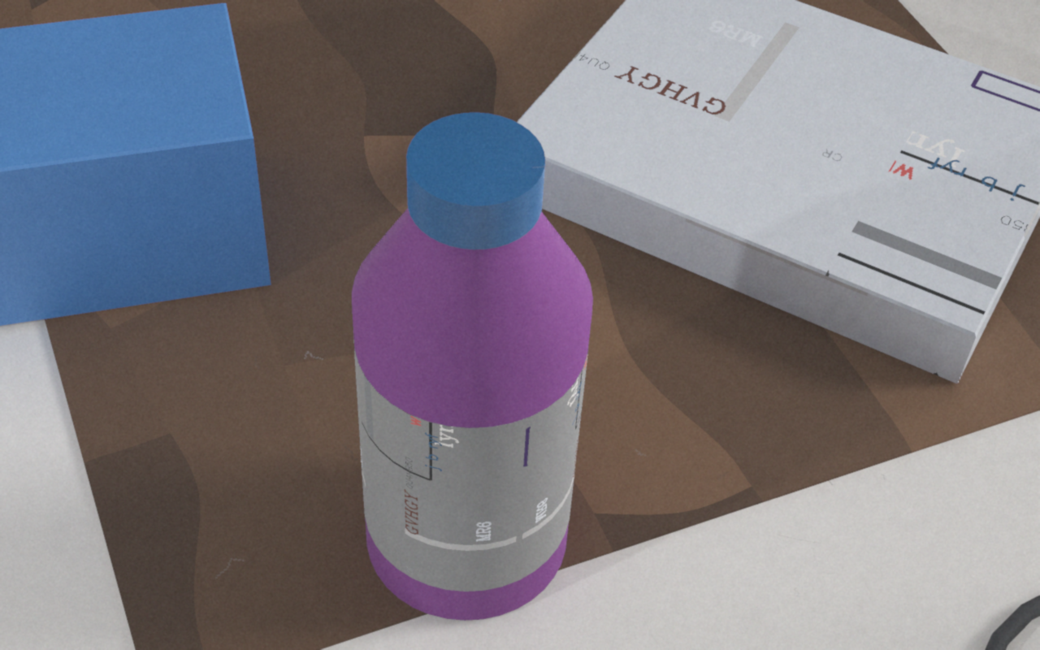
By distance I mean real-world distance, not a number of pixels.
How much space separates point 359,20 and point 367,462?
255 millimetres

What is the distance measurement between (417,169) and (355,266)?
0.182 metres

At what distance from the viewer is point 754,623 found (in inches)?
16.56

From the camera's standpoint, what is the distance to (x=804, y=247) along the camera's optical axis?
0.484 m

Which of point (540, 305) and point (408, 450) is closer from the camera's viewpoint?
point (540, 305)

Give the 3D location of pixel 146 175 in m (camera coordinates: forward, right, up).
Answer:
(0.449, -0.110, 0.044)

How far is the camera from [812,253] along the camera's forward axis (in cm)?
48.3

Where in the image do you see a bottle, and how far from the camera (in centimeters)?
(470, 375), 34.1 centimeters

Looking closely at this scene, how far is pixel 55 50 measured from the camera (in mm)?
471

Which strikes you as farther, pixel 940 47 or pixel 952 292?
pixel 940 47

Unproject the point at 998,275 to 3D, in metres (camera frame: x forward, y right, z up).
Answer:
(0.479, 0.151, 0.015)

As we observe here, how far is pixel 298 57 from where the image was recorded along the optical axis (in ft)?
1.888

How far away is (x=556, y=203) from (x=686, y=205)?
0.048 m

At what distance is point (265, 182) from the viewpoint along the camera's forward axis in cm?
52.9

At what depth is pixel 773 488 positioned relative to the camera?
0.450 meters

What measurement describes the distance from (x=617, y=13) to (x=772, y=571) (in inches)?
9.02

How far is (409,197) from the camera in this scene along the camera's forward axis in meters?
0.332

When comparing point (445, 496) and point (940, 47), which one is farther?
point (940, 47)
